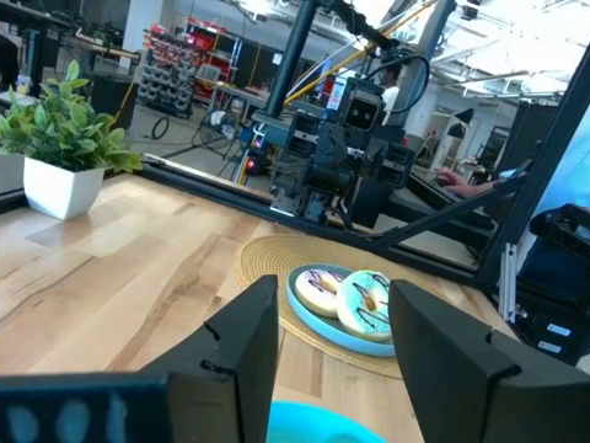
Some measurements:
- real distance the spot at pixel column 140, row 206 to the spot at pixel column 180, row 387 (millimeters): 489
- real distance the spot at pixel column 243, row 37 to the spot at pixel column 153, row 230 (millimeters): 3547
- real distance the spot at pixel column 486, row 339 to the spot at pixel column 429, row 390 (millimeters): 19
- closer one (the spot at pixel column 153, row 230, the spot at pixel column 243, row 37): spot at pixel column 153, row 230
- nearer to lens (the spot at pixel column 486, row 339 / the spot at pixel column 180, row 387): spot at pixel column 180, row 387
